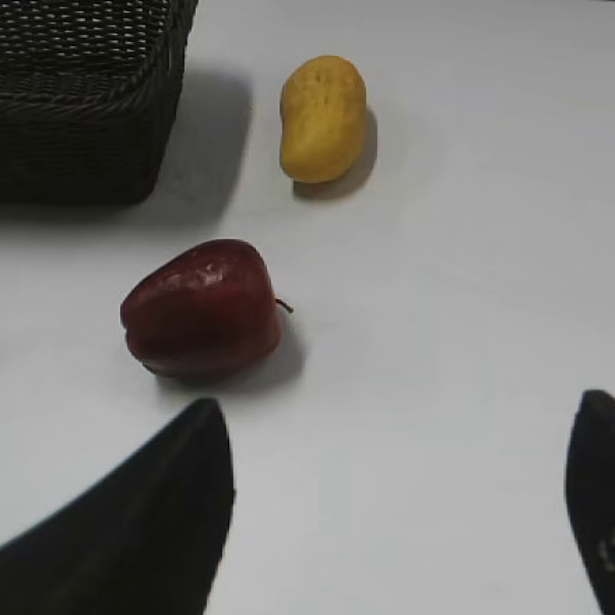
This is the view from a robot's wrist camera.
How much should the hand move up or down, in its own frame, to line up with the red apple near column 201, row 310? 6.8 centimeters down.
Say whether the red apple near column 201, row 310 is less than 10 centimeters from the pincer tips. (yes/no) No.
